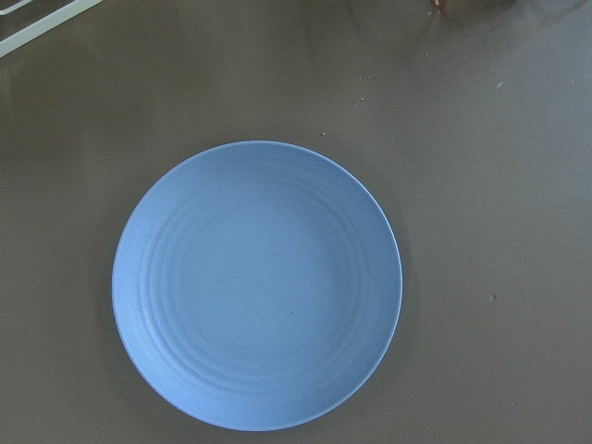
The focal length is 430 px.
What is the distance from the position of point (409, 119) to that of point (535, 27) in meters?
0.161

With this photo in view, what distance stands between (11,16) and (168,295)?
27.5cm

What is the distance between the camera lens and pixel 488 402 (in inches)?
14.44

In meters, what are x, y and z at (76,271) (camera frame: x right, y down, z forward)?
(-0.179, 0.038, 0.350)

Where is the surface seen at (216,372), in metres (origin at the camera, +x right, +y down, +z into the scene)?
(-0.064, 0.118, 0.344)

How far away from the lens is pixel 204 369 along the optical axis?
343mm

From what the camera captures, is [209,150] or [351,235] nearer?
[209,150]

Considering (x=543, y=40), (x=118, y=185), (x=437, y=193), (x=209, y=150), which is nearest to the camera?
(x=209, y=150)

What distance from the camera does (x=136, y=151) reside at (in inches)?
14.39

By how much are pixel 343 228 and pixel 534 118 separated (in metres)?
0.212

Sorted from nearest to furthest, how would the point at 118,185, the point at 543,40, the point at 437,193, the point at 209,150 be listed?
the point at 209,150
the point at 118,185
the point at 437,193
the point at 543,40

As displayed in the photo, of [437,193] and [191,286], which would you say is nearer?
[191,286]

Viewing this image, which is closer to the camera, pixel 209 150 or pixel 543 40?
pixel 209 150

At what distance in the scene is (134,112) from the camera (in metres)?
0.369

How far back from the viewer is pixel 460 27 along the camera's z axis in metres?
0.405

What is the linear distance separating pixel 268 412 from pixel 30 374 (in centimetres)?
19.0

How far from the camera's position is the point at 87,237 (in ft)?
1.161

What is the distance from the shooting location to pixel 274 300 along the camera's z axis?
357mm

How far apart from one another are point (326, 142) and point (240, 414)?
0.236 meters

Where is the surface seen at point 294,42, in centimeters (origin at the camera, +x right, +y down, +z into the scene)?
(-0.2, -16.5, 38.9)

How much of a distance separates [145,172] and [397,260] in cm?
22.3

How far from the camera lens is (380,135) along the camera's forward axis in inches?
15.21

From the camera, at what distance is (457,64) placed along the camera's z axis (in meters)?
0.401
